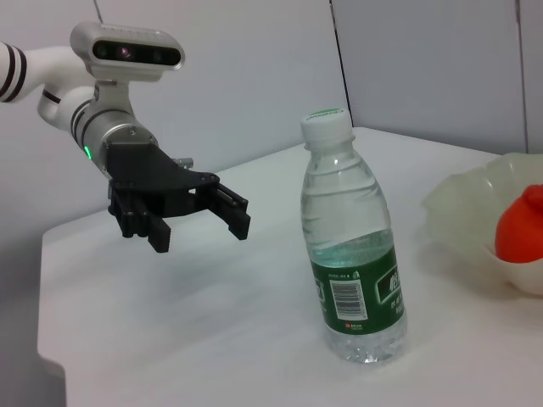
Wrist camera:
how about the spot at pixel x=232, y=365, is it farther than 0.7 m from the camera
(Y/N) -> N
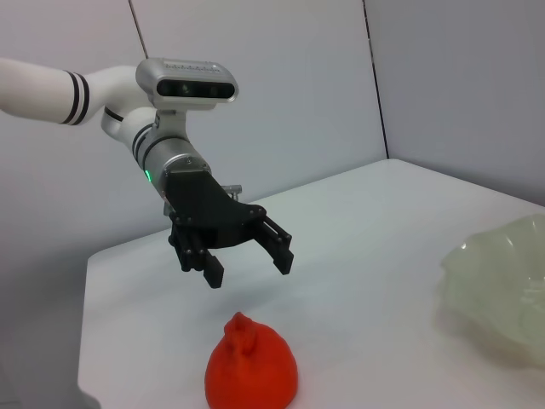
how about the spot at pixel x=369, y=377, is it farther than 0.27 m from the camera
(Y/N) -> Y
